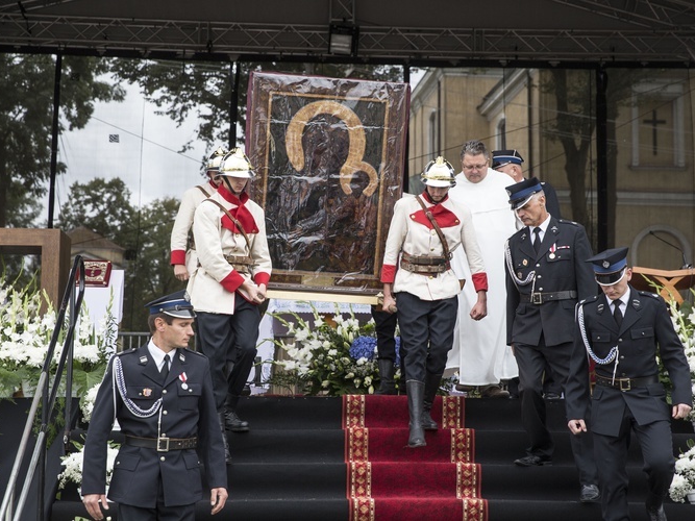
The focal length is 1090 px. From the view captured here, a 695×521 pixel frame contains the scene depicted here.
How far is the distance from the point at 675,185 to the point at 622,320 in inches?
371

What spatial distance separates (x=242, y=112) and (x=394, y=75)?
216cm

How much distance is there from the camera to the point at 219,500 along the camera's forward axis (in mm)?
5226

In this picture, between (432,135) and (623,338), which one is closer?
(623,338)

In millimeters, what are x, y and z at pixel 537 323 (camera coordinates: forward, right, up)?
(7085, 1231, -409)

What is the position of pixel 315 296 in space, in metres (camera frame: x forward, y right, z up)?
(8.45, -0.25, -0.28)

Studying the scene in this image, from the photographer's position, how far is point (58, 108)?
49.0 feet

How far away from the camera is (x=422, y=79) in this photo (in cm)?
1518

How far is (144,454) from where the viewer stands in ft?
17.2

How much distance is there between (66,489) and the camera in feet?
22.2

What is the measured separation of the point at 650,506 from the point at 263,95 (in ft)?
14.0

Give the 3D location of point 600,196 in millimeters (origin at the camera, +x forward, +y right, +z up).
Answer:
(14971, 3477, 880)

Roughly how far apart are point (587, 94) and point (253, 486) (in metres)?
9.71

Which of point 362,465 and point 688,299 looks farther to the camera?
point 688,299

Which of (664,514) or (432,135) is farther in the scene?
(432,135)

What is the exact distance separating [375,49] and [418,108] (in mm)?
1301

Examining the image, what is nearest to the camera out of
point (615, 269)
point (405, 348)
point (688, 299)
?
point (615, 269)

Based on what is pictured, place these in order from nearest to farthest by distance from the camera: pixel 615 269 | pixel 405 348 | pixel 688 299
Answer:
pixel 615 269, pixel 405 348, pixel 688 299

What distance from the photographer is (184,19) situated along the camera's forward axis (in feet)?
46.4

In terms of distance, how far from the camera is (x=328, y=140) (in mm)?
8596

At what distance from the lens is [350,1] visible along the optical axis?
1381cm

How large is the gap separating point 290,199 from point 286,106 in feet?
2.40

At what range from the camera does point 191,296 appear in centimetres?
715
